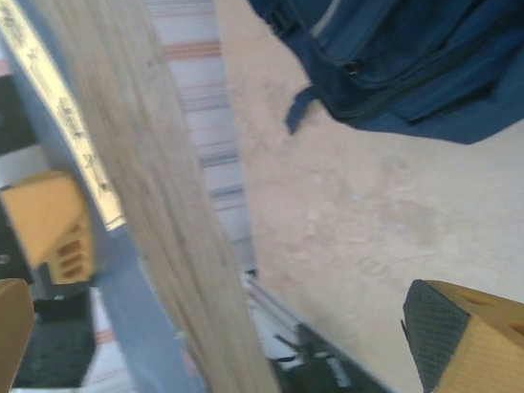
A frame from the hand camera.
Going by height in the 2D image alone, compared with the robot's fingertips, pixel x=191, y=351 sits lower.
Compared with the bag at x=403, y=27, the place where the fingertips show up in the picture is lower.
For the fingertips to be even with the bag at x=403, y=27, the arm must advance 19.1 cm.
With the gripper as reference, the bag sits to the right.
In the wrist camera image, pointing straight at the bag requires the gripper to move up.
